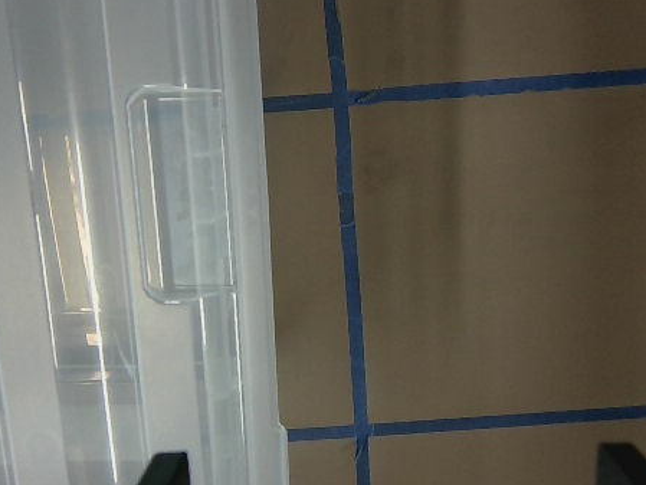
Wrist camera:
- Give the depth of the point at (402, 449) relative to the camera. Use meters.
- It's 0.498 meters away.
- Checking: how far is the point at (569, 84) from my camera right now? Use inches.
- 16.9 inches from the camera.
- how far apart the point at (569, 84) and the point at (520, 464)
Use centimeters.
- About 27.7 centimeters, straight-line.
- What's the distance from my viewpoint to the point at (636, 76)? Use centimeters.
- Its depth is about 42.6 centimeters.
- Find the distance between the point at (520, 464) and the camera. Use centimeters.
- About 49.9 centimeters.
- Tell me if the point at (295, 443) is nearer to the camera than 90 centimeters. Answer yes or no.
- yes
